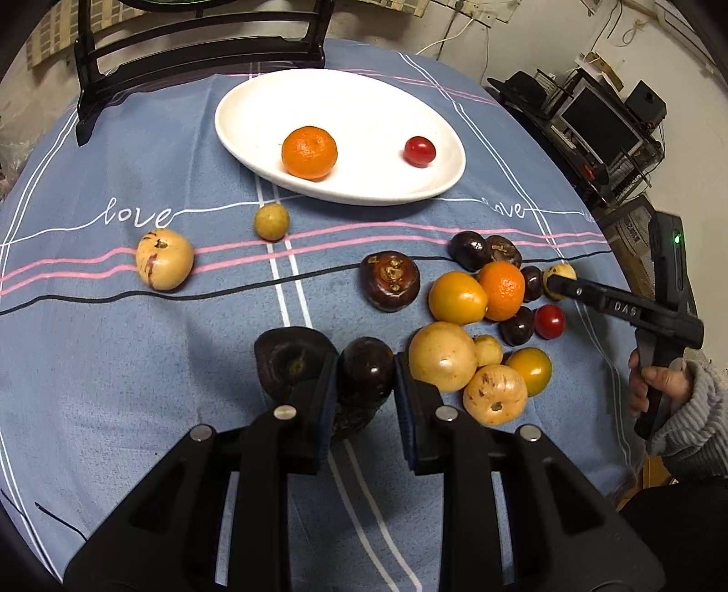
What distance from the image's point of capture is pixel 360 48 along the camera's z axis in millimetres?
409

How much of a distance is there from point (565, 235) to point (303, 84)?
39.2cm

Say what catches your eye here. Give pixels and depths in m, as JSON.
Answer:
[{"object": "cherry tomato", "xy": [420, 151], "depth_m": 0.245}, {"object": "blue cloth", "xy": [136, 364], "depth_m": 0.121}, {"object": "white plate", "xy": [364, 109], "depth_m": 0.292}, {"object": "mandarin", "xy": [309, 151], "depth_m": 0.189}]

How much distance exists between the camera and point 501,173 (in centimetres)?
31.7

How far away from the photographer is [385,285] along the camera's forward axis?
0.18 metres

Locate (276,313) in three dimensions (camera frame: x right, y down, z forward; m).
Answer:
(-0.054, 0.015, 0.169)

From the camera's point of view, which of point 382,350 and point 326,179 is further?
point 326,179

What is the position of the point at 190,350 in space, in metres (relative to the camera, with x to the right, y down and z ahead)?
(-0.099, 0.035, 0.136)

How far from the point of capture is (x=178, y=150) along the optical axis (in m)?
0.20

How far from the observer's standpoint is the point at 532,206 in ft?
1.01

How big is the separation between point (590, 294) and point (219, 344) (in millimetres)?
283

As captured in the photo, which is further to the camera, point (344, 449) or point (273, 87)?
point (273, 87)

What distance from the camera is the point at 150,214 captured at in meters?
0.17

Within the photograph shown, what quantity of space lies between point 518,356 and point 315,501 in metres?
0.17

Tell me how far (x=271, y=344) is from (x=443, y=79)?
0.56 metres

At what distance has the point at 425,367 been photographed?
0.511 feet

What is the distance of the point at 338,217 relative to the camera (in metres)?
0.21

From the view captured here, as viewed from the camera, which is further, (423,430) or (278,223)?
(278,223)
